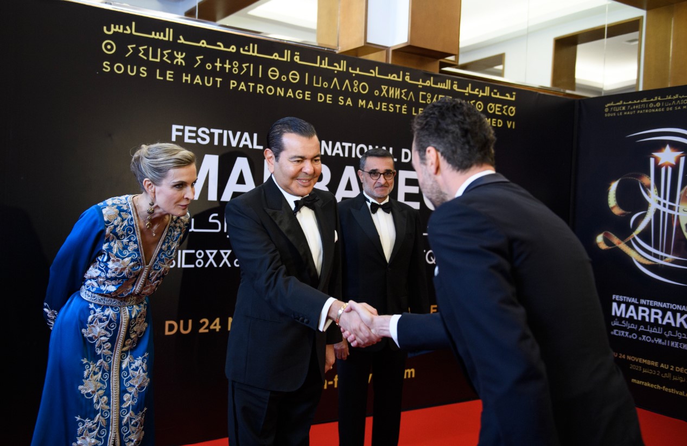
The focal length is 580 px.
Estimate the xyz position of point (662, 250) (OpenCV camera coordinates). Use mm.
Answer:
(2693, 231, 4867)

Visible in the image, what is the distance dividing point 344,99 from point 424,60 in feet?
3.50

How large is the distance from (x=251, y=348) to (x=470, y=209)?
4.56 ft

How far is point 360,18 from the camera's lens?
15.4 feet

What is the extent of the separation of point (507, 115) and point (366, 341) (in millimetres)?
3410

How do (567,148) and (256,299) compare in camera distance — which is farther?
(567,148)

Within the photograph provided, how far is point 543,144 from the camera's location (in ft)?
17.8

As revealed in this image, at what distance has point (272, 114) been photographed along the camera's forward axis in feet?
13.1

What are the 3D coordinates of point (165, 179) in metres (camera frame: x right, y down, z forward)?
(-0.83, -0.20, 2.68)

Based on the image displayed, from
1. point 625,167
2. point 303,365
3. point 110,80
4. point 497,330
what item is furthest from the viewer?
point 625,167

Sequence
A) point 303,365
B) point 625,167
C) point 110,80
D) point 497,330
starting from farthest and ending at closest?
point 625,167, point 110,80, point 303,365, point 497,330

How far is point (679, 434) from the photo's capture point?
4367 mm

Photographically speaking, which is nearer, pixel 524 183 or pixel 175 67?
pixel 175 67

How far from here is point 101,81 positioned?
3387mm

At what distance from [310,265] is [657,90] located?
392cm

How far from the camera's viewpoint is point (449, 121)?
172cm

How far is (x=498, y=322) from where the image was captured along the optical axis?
4.58ft

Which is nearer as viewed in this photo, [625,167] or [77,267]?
[77,267]

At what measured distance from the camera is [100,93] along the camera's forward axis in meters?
3.39

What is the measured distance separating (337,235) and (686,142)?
345 cm

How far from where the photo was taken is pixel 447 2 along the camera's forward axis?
4.88 m

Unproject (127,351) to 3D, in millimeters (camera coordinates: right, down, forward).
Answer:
(-1012, 603, 2701)

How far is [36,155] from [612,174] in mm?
4628
